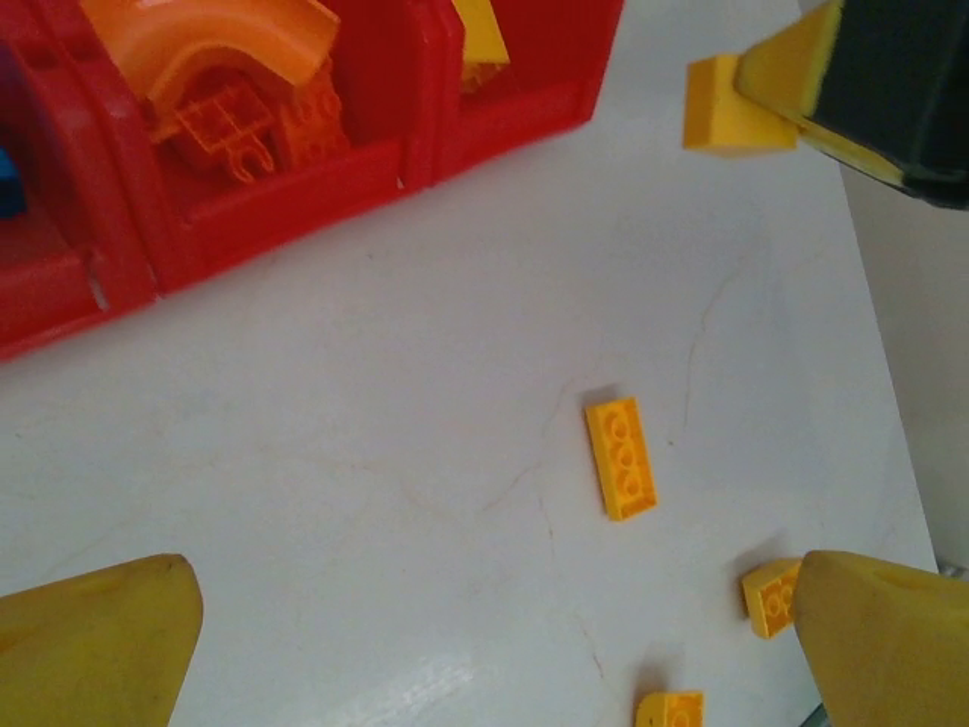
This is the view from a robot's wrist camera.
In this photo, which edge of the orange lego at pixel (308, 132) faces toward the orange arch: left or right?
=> left
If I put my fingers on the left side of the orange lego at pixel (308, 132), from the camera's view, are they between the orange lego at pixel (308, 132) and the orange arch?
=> yes
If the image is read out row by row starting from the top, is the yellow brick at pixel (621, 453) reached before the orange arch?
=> no
